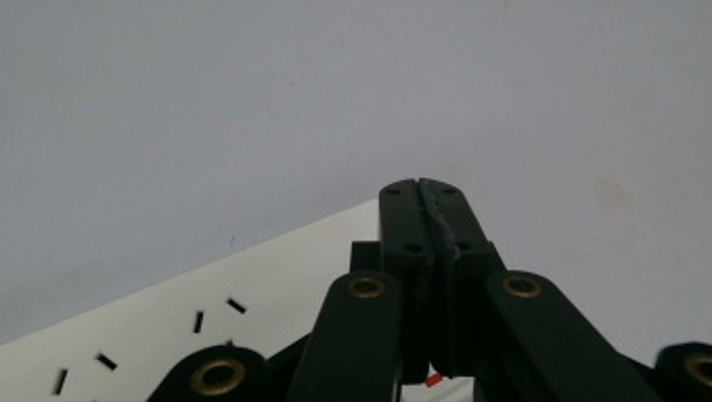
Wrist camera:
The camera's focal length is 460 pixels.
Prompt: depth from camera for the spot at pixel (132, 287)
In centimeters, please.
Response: Close to 19.3 cm.

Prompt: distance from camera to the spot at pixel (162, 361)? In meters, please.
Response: Somewhere near 0.156 m.

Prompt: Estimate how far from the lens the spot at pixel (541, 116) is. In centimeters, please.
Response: The camera is 25.9 cm from the spot at pixel (541, 116).

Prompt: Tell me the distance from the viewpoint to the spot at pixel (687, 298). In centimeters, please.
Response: About 21.4 cm from the camera.

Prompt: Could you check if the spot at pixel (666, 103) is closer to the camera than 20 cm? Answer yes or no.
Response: no

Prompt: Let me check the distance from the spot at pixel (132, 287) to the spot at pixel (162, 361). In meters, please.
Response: It comes to 0.050 m.

